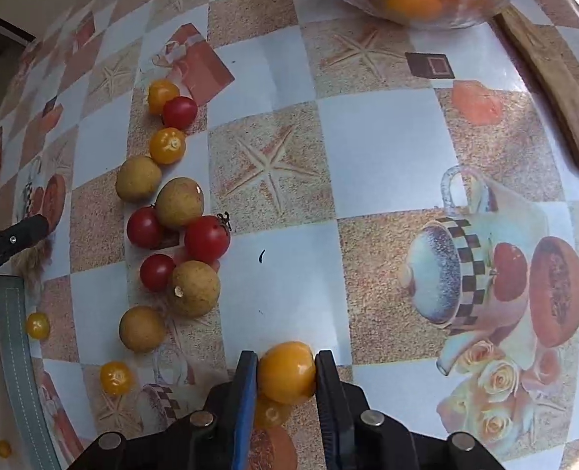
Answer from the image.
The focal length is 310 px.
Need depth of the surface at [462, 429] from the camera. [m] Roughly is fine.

It's 0.11 m away.

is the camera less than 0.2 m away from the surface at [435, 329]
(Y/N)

Y.

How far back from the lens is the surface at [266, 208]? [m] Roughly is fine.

0.15 m or so.

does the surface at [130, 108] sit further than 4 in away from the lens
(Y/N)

Y.

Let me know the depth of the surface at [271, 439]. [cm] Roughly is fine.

Estimated at 13 cm.

